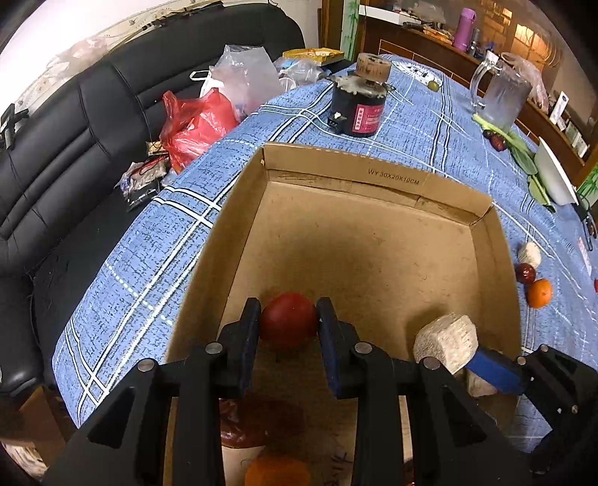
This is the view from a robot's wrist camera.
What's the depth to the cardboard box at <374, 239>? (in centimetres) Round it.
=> 16
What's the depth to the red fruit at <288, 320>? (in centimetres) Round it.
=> 10
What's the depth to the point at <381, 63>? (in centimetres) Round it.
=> 15
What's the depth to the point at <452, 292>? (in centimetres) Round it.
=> 14
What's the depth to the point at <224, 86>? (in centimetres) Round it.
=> 52
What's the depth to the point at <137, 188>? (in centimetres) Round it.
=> 60
